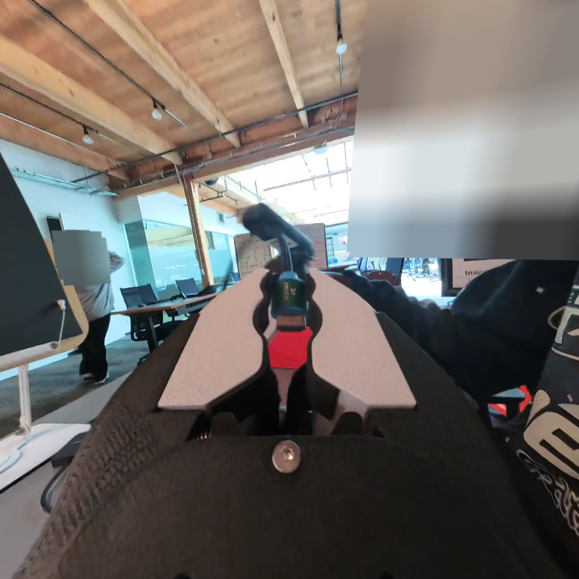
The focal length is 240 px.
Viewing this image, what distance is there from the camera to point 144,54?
92.79 inches

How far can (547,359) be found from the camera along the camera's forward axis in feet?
0.836

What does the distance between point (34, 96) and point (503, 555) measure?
16.080ft

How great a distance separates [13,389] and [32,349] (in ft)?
13.050

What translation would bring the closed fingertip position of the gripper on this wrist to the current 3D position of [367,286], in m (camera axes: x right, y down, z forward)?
(0.117, 0.005, 0.218)

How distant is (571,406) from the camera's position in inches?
8.59

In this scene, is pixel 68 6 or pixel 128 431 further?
pixel 68 6

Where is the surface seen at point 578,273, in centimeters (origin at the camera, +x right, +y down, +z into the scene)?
(27.4, -1.5, 23.0)

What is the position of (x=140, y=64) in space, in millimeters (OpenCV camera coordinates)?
(-1701, -2563, 2766)

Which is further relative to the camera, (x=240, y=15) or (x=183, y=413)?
(x=240, y=15)

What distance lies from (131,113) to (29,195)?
2.119 meters

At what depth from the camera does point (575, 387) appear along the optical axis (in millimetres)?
219

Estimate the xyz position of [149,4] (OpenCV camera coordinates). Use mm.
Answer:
(-1263, -2572, 2191)

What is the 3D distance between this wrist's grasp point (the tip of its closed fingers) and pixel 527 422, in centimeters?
31.7

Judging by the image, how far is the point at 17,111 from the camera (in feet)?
10.344

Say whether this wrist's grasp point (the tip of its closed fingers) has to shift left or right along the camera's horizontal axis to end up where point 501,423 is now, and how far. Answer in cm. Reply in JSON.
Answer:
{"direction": "right", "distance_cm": 28.1}

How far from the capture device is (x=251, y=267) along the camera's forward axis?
1747 millimetres

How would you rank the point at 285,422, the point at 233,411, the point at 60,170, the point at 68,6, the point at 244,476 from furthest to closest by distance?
the point at 60,170
the point at 68,6
the point at 285,422
the point at 233,411
the point at 244,476

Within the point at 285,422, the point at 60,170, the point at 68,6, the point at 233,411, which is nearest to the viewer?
the point at 233,411

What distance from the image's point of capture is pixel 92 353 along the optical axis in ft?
8.912

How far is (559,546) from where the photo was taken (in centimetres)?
20.2

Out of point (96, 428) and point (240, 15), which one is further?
point (240, 15)

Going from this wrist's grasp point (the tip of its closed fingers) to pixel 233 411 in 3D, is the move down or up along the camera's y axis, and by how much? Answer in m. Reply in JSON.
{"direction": "down", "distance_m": 0.043}

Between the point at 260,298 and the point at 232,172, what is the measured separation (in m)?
5.064

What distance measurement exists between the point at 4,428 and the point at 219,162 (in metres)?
4.510

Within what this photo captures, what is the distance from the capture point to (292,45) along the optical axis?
9.145ft

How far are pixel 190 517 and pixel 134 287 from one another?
139.63 inches
